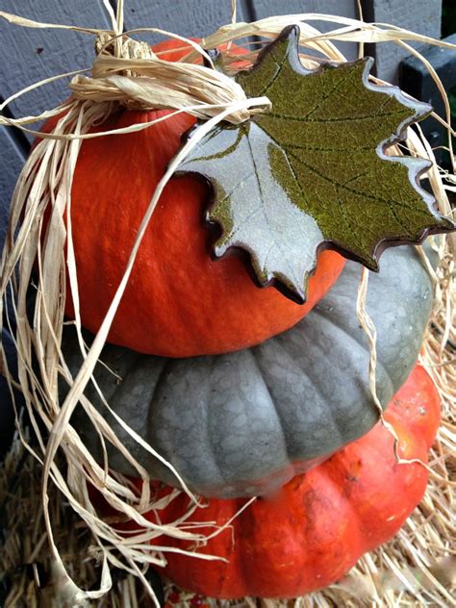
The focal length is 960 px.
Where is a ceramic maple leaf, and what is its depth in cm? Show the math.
Position in the image: (314, 168)
Opposite edges: (244, 72), (377, 268)
Size in pixels = sqrt((377 - 244)^2 + (268 - 72)^2) = 237 px
Real size ≈ 14.7 cm
Distance = focal length * real size / size in pixels = 960 * 14.7 / 237 = 59.5 cm
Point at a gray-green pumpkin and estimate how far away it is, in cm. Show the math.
Position in the image: (266, 389)
Opposite edges: (96, 455), (428, 316)
Size in pixels = sqrt((428 - 96)^2 + (455 - 316)^2) = 360 px
Real size ≈ 25.8 cm
Distance = focal length * real size / size in pixels = 960 * 25.8 / 360 = 68.8 cm
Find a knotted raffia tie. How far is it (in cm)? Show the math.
Position in the image: (159, 82)
Opposite edges: (76, 76), (266, 107)
Size in pixels = sqrt((266 - 76)^2 + (107 - 76)^2) = 193 px
Real size ≈ 12.0 cm
Distance = focal length * real size / size in pixels = 960 * 12.0 / 193 = 59.7 cm
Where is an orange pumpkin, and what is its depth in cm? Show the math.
Position in the image: (166, 252)
Opposite edges: (54, 119), (241, 347)
Size in pixels = sqrt((241 - 54)^2 + (347 - 119)^2) = 295 px
Real size ≈ 19.3 cm
Distance = focal length * real size / size in pixels = 960 * 19.3 / 295 = 62.8 cm
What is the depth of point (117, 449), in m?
0.700
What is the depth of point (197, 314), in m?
0.634
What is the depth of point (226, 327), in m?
0.644
